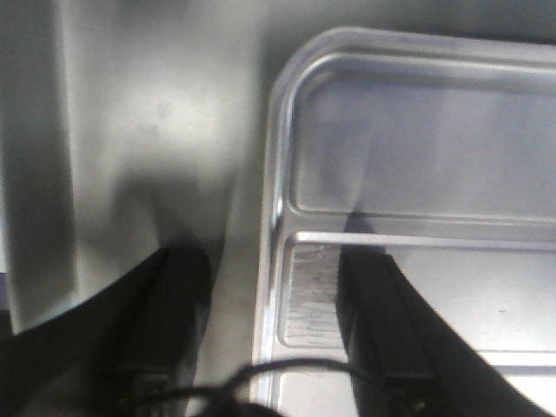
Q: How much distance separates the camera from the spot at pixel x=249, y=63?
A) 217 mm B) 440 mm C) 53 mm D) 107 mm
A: D
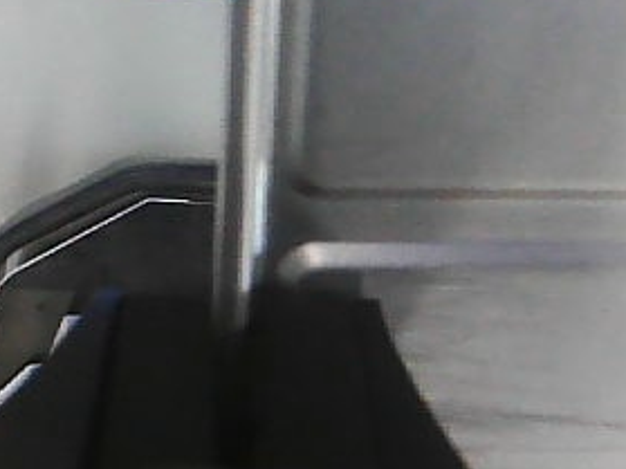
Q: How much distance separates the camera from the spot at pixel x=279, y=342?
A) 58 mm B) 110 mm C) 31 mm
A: B
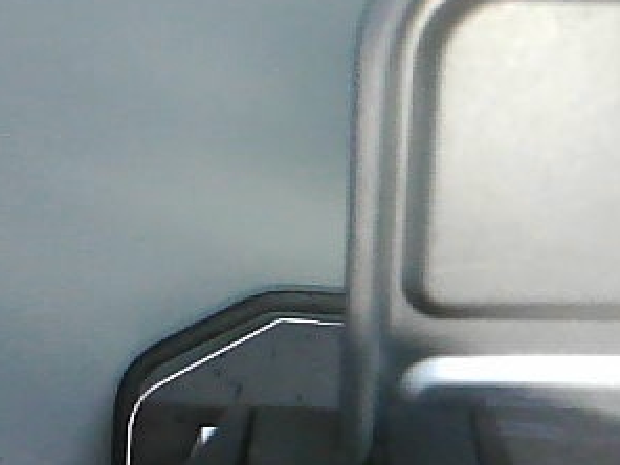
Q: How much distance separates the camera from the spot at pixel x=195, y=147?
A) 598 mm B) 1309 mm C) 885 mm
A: C
